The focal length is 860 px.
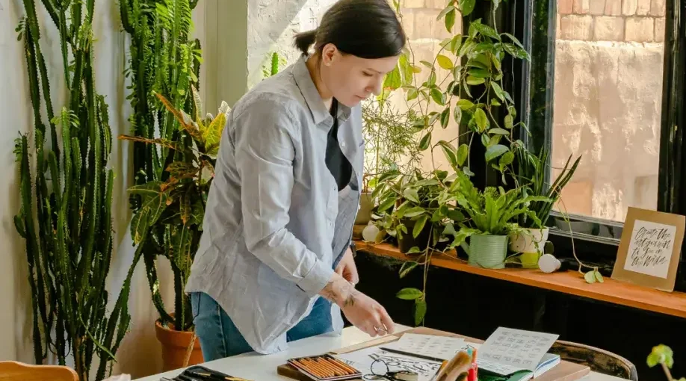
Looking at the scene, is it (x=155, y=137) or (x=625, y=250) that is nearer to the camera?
(x=625, y=250)

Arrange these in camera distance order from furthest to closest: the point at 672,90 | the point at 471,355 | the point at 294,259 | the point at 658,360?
the point at 672,90 → the point at 294,259 → the point at 471,355 → the point at 658,360

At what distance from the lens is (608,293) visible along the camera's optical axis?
257 cm

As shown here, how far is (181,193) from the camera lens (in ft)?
9.82

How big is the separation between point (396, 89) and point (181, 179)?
2.94 feet

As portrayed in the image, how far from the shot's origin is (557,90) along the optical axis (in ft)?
10.0

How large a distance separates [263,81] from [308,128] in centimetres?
18

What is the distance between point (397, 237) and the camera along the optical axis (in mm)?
3186

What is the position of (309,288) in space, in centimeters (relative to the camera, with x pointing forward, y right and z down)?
(187, -7, 21)

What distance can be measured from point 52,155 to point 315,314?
127 cm

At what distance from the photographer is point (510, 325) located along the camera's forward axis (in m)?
2.95

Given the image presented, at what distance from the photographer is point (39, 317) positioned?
310 cm

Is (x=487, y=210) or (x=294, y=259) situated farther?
(x=487, y=210)

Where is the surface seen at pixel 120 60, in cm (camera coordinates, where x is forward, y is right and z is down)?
(322, -84, -49)

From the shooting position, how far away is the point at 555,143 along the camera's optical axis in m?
3.08

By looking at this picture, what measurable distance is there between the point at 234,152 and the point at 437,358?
0.65 meters

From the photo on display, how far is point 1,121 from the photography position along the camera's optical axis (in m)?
2.89

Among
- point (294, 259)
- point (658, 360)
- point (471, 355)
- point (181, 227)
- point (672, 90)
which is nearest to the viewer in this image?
point (658, 360)

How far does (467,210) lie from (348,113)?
0.97 metres

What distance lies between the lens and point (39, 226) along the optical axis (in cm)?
300

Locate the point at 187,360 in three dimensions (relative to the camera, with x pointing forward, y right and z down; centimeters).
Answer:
(314, -57, 62)

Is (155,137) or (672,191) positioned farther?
(155,137)

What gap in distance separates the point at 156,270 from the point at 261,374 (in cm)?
169
